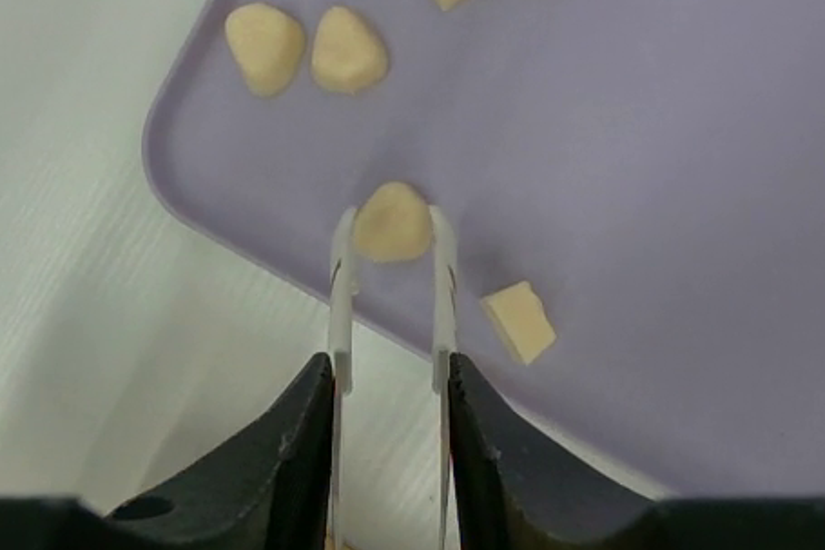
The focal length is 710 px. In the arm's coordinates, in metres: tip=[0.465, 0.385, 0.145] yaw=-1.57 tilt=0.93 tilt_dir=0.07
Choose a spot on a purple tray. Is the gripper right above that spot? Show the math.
Purple tray: pixel (715, 135)
Where the gripper would land: (425, 343)
Gap right in the image ≈ 0.110 m
Gap up in the image ≈ 0.078 m
Image right, in the arm's axes = (cos(yaw), sin(yaw)) = (cos(-1.57), sin(-1.57)) = (0.001, -1.000)
Image up, in the arm's axes = (-sin(yaw), cos(yaw)) = (1.000, 0.001)
Move = gap right × image right + gap up × image up = 0.110 × (0.001, -1.000) + 0.078 × (1.000, 0.001) = (0.078, -0.110) m
New position = tip + move = (0.465, 0.385) + (0.078, -0.110) = (0.543, 0.275) m
Length of the move = √(0.078² + (-0.110)²) = 0.135 m
Lined up (within 0.02 m)? 0.135 ≥ 0.02, so no
